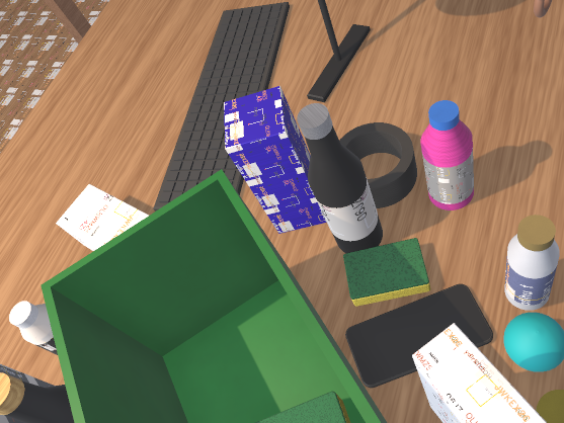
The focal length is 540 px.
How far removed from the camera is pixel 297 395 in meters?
0.60

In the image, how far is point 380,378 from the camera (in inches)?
22.53

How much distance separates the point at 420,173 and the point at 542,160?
0.476 ft

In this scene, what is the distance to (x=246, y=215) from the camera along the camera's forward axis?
0.47 m

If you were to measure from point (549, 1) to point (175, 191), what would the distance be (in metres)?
0.54

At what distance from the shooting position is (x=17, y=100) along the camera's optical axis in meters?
2.32

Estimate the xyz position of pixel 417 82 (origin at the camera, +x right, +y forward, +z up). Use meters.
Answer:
(0.199, 0.780, 0.189)

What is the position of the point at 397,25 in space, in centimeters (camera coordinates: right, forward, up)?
(18.5, 85.5, 29.8)

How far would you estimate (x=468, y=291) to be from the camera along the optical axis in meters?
0.59

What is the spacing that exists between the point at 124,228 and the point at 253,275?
197 millimetres

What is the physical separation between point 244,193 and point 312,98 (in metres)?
0.19

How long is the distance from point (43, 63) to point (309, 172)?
2.25m

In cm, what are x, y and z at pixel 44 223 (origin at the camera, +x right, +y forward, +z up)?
(-38.4, 86.6, -1.9)

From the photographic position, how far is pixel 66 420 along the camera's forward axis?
19.24 inches

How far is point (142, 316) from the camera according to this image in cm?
59.4

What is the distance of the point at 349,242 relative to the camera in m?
0.64

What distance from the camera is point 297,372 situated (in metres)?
0.61

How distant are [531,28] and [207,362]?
64.4cm
